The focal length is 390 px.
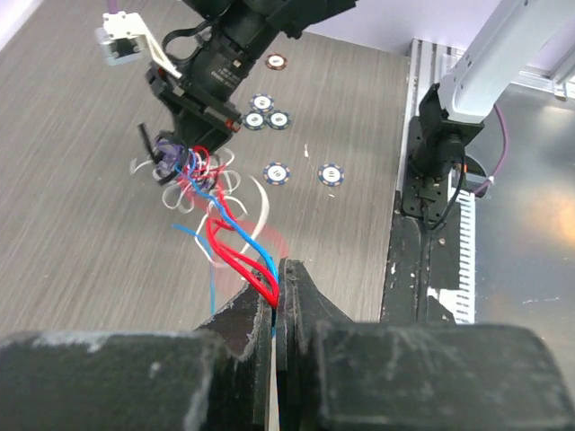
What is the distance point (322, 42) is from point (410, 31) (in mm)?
184

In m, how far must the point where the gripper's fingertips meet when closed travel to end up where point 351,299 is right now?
0.40

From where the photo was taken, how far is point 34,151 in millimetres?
581

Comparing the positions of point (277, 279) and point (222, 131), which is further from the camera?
point (222, 131)

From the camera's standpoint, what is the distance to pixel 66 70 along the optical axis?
0.66m

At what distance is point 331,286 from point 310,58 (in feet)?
1.45

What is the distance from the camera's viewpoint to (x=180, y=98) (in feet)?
1.28

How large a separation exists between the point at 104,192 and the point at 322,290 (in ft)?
1.12

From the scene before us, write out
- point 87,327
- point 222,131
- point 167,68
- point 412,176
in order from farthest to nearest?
point 412,176 > point 87,327 > point 222,131 > point 167,68

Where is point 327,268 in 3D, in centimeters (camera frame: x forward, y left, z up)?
(54.4, -5.6, -7.5)

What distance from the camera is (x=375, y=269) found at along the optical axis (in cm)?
55.1

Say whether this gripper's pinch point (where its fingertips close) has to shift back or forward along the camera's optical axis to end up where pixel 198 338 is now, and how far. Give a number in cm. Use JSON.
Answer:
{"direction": "back", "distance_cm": 11.6}

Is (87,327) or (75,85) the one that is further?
(75,85)

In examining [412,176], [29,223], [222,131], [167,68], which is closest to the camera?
[167,68]

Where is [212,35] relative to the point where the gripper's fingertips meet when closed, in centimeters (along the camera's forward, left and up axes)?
(23.4, 7.1, 19.7)

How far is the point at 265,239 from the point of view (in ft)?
1.82

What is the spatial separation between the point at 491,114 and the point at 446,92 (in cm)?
28.6

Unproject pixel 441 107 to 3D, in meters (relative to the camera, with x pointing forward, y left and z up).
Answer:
(0.502, -0.200, 0.140)

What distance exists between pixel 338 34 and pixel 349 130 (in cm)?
26.8

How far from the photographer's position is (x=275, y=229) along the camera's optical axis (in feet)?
1.85

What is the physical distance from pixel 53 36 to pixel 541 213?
2.928ft

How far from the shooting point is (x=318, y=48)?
74.6cm

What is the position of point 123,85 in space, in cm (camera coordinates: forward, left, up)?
(65.6, 27.8, 22.0)

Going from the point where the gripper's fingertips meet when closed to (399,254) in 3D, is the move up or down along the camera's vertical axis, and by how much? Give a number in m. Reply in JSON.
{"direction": "down", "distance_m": 0.038}

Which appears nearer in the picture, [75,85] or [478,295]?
[478,295]

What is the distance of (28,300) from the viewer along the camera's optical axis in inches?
19.09

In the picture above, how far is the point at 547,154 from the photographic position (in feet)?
2.23
